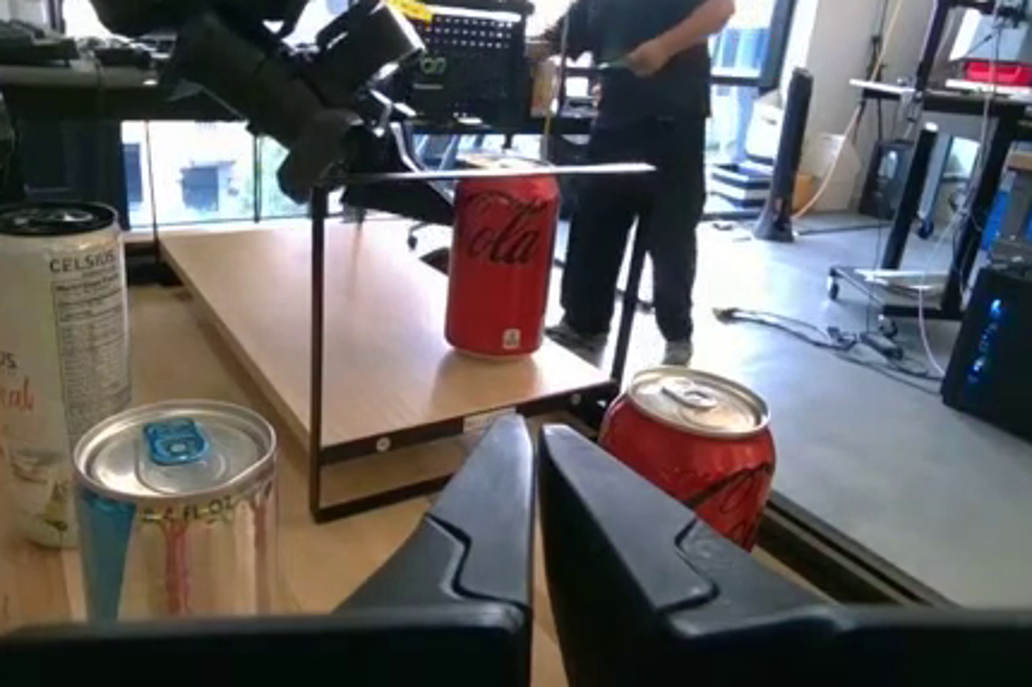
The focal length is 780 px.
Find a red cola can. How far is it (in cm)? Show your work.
Position in the image: (507, 207)
Edges: (494, 356), (508, 179)
Span in the image = sqrt((508 - 494)^2 + (356 - 179)^2) = 178 px
Physical span: about 10.9 cm
Depth = focal length * physical span / span in the image = 780 * 10.9 / 178 = 47.8 cm
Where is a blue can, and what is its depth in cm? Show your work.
Position in the image: (178, 460)
Edges: (78, 510), (274, 510)
Span in the image = 274 - 78 = 196 px
Physical span: about 5.0 cm
Depth = focal length * physical span / span in the image = 780 * 5.0 / 196 = 19.9 cm
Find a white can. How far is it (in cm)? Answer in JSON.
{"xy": [49, 243], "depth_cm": 31.2}
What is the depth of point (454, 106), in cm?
243.5
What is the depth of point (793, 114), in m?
4.470
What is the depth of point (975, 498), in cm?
212.0
